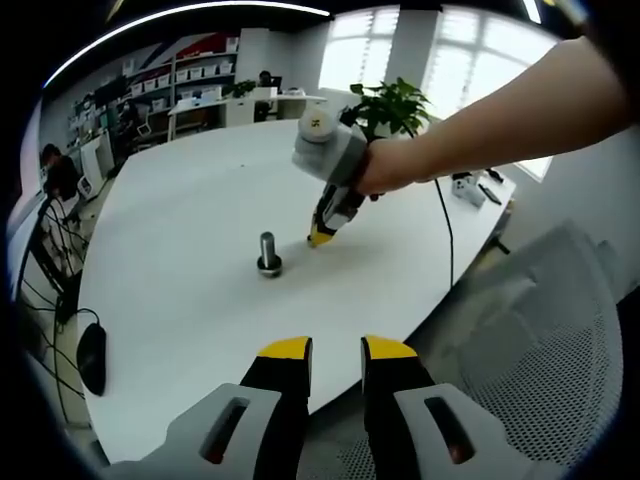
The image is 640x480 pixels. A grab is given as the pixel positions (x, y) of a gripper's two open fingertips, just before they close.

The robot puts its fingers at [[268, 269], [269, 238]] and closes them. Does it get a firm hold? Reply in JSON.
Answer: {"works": true}

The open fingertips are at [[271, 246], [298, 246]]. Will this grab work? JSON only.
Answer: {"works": false, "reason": "finger_hits_object"}

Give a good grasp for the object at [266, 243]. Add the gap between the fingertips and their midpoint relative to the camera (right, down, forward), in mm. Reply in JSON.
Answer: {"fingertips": [[254, 254], [282, 254]], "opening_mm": 39, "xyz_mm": [-87, 14, 279]}

